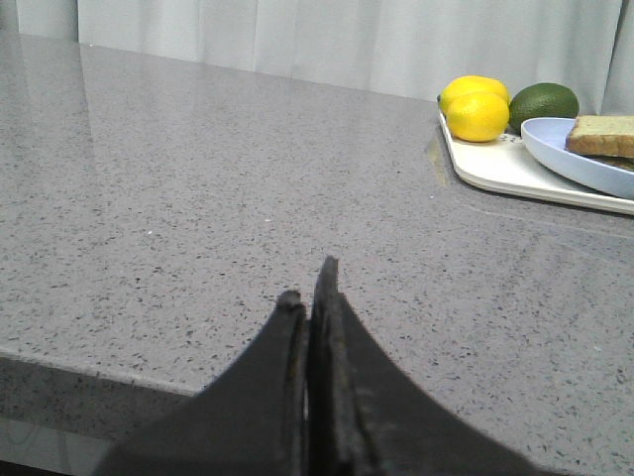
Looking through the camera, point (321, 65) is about 75.0 centimetres away.
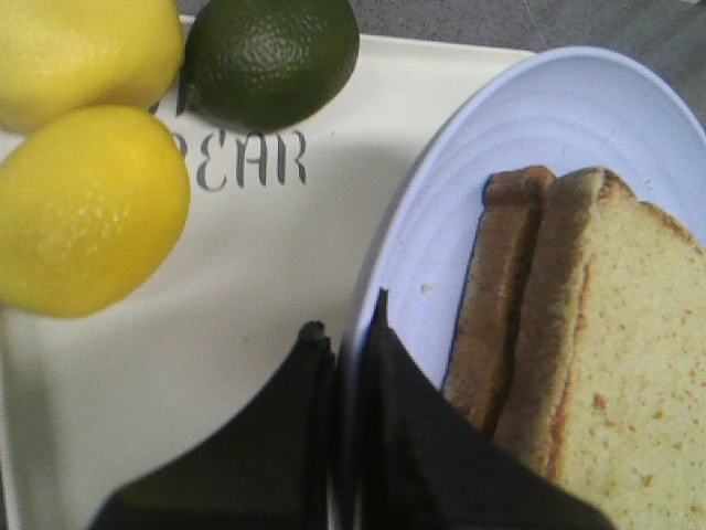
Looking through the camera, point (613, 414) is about 15.9 centimetres away.
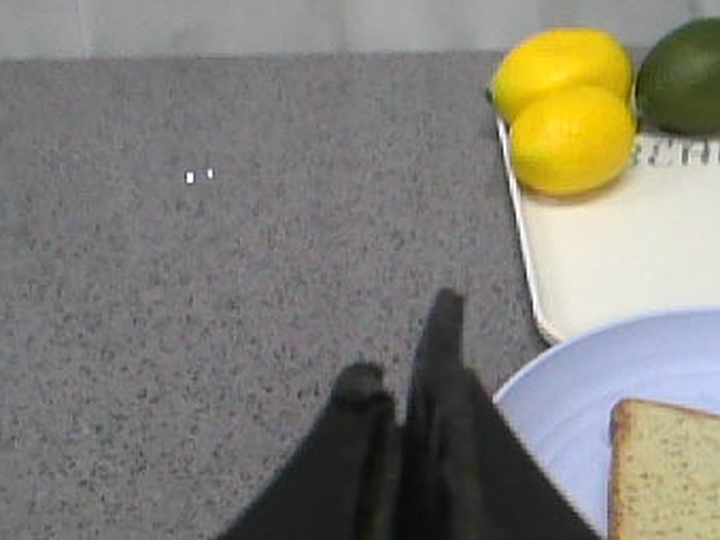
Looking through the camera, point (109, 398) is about 44.5 centimetres away.
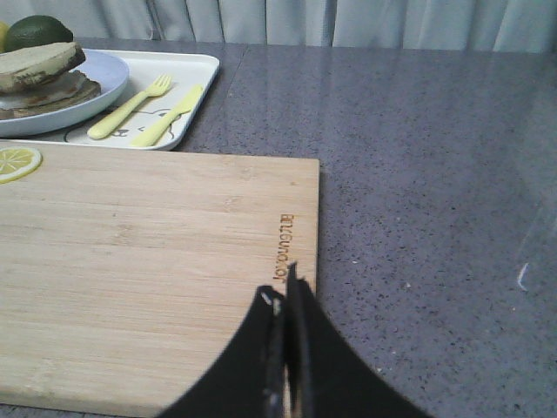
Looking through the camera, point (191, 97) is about 52.1 centimetres away.
